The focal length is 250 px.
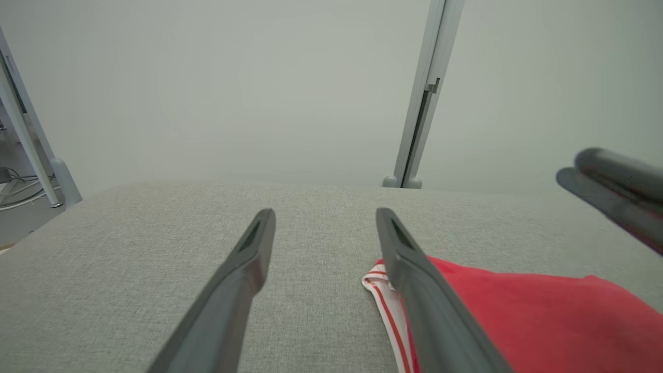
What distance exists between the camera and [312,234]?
27.9 cm

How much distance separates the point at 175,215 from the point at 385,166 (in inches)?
21.94

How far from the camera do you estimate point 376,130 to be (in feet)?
2.209

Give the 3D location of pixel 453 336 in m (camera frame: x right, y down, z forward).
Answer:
(0.028, 0.032, 0.057)

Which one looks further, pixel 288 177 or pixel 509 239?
pixel 288 177

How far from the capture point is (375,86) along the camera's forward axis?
619 millimetres

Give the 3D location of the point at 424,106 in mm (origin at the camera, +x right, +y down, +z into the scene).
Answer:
(238, -233, 649)

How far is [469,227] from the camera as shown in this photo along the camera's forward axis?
1.014ft

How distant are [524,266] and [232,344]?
0.294 metres

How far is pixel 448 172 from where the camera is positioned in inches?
28.74

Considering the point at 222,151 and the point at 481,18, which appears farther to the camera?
the point at 222,151

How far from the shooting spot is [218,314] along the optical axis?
0.061 meters

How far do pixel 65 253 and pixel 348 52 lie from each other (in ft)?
1.980

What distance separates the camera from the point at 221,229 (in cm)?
28.0

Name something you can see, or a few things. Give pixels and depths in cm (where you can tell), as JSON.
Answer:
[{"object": "grey post", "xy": [424, 93], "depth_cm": 63.8}, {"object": "garment", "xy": [518, 310]}]

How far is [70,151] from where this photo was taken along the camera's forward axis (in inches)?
26.94

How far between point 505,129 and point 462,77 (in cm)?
19.4

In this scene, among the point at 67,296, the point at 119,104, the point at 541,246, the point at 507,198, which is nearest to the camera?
the point at 67,296
